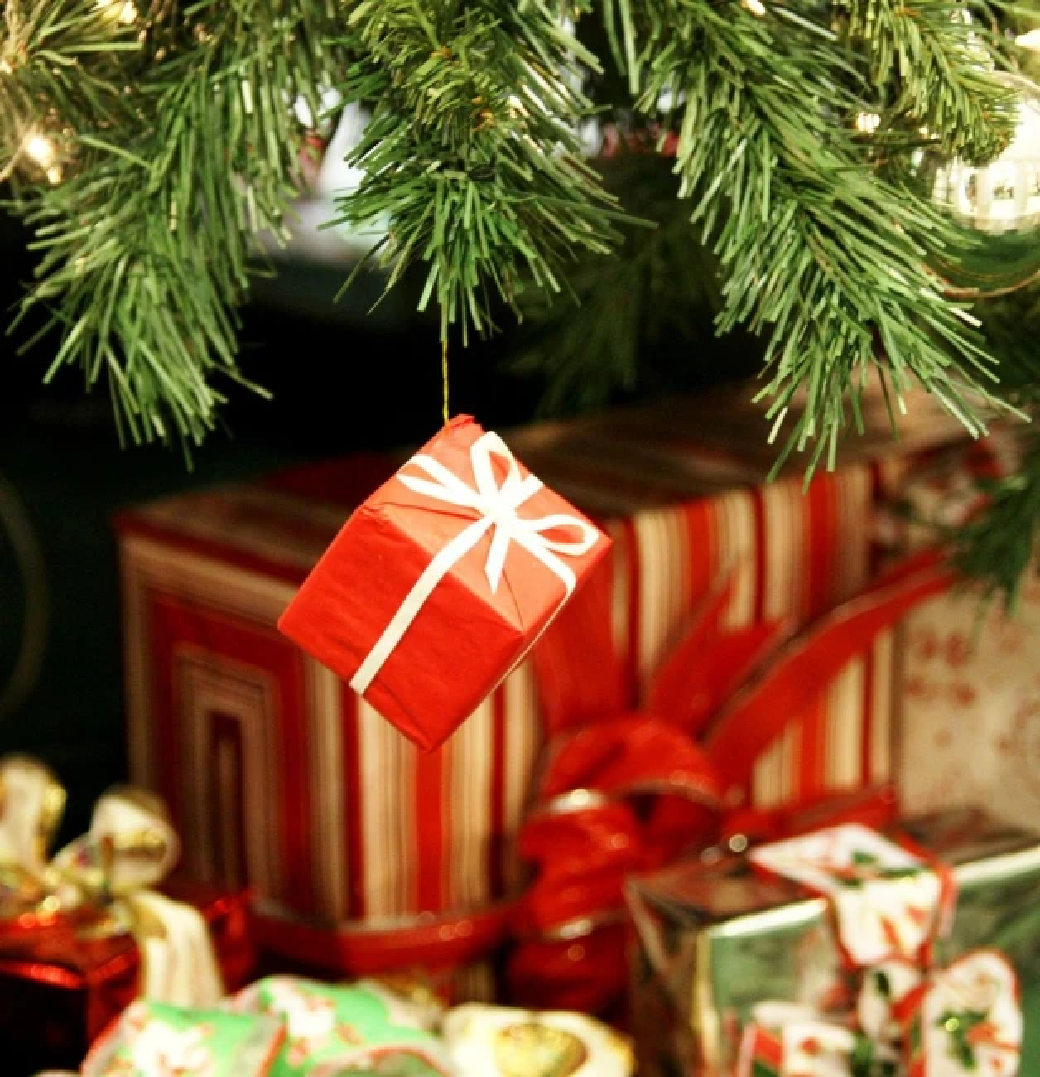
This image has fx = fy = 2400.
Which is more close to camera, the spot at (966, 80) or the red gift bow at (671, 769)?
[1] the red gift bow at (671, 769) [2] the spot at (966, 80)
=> 2
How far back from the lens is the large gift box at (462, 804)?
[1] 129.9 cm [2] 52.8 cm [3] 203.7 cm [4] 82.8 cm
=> 4
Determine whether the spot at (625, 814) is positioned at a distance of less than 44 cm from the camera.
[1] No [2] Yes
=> 1
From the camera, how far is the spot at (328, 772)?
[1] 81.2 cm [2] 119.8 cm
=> 1
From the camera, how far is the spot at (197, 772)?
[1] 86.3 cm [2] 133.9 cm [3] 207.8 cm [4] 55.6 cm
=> 1
